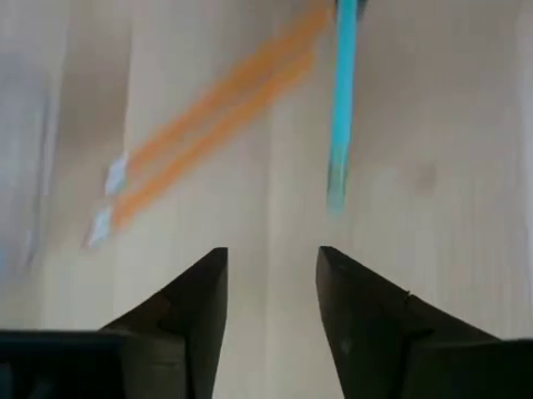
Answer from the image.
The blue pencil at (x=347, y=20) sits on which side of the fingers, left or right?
right

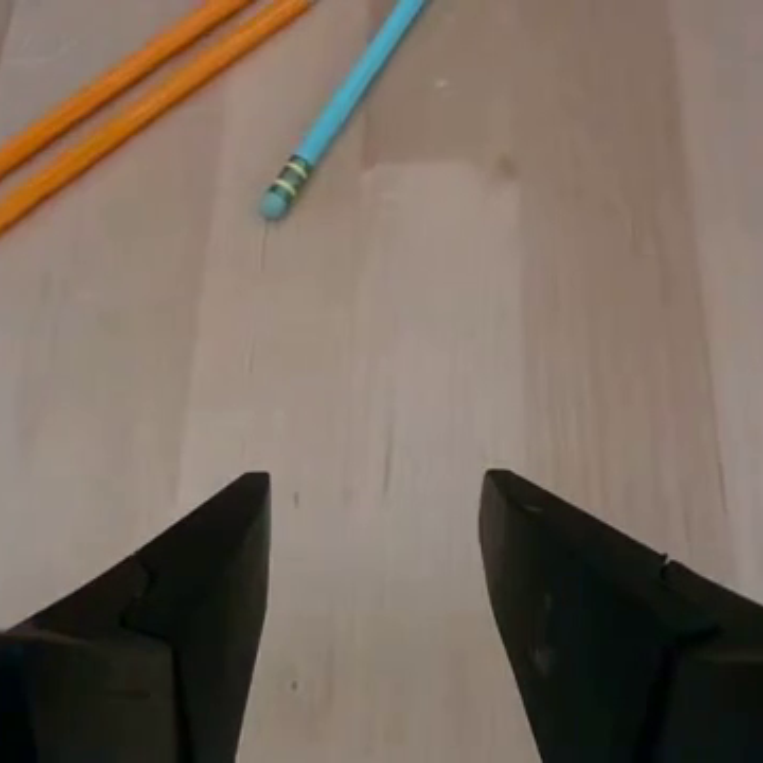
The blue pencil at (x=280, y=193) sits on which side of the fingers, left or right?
left

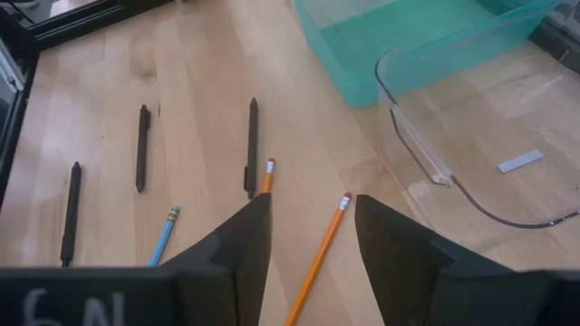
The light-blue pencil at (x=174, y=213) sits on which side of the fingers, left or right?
left

